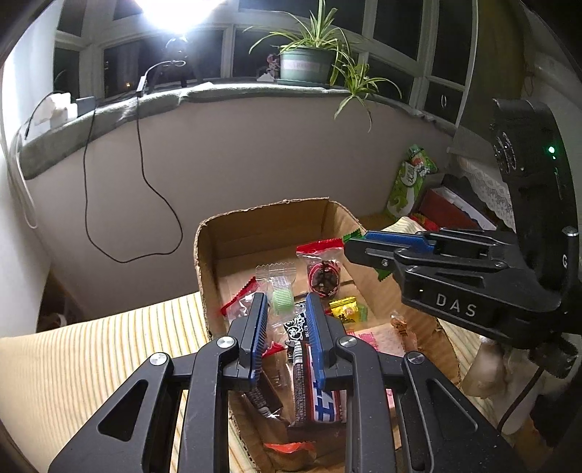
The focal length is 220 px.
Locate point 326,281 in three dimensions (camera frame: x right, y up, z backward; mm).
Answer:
(37, -38, -211)

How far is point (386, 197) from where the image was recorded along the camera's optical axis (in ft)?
2.67

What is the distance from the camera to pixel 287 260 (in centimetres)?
27.5

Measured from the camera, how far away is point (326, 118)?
1.622ft

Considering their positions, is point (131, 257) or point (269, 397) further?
point (131, 257)

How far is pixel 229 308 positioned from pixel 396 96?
193.5cm

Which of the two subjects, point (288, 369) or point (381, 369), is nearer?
point (381, 369)

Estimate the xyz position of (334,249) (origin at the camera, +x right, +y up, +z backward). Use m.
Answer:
(0.049, -0.008, -0.229)

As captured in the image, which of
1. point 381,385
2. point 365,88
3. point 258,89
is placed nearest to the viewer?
point 381,385

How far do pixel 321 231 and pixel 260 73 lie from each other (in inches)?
41.78

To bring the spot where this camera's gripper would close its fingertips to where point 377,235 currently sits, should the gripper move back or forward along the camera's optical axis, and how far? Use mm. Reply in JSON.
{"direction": "forward", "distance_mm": 27}

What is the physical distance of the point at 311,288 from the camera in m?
0.21

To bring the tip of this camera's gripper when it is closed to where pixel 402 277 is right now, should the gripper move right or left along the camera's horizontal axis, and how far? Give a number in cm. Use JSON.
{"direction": "right", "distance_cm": 5.8}

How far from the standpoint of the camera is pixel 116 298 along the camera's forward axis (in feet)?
1.66

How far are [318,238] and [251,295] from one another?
0.15 m

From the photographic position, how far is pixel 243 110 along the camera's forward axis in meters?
0.40

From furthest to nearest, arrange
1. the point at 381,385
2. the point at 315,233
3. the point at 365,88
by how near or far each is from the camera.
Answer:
the point at 365,88 > the point at 315,233 > the point at 381,385

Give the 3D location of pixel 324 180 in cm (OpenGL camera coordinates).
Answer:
(10.7, 17.6, -62.2)

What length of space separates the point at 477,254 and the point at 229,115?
0.46 meters

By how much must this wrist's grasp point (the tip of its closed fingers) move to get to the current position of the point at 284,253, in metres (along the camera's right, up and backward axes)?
(-0.004, 0.020, -0.153)

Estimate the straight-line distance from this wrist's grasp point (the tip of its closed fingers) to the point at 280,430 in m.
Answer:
0.12

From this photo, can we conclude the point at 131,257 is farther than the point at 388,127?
No

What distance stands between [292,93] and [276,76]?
0.70 metres

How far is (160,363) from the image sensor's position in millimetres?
61

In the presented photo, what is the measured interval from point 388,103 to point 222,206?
0.57 m

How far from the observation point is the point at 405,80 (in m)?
1.28

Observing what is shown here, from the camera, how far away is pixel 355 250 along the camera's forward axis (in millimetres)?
154
